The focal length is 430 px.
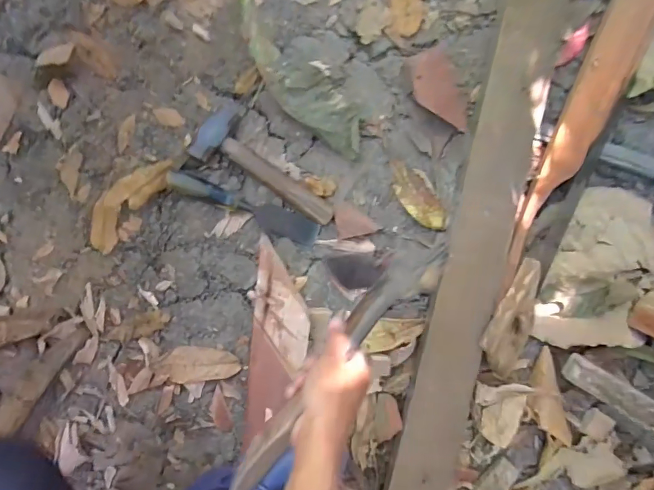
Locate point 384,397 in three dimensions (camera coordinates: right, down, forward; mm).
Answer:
(94, 250, 710)

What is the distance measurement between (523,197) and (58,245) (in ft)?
2.38

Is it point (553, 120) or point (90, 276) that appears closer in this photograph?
point (90, 276)

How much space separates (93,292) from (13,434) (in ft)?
0.74

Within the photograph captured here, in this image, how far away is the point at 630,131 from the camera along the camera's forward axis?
754 mm

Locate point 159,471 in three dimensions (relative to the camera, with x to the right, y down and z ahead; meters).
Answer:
(-0.259, 0.351, 0.668)

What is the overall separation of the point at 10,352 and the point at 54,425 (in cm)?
13.0

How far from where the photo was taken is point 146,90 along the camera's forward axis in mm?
650

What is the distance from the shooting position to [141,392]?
664mm

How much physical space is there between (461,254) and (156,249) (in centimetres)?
46.7

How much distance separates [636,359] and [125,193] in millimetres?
889

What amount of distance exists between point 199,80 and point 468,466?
0.75 metres

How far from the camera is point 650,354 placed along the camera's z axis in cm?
73.6

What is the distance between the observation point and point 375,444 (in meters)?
0.71

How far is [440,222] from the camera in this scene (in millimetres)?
706

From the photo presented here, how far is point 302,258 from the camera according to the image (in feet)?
2.29

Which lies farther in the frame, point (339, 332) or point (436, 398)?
point (436, 398)

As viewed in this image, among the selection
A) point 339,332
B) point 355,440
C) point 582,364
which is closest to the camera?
point 339,332

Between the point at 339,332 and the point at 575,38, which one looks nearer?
the point at 339,332

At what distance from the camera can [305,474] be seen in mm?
365

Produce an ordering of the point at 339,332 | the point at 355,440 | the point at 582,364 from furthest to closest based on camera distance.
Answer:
the point at 355,440 > the point at 582,364 > the point at 339,332

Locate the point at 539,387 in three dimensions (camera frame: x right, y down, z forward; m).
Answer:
(0.346, 0.232, 0.703)

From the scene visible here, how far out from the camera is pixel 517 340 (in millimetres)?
698
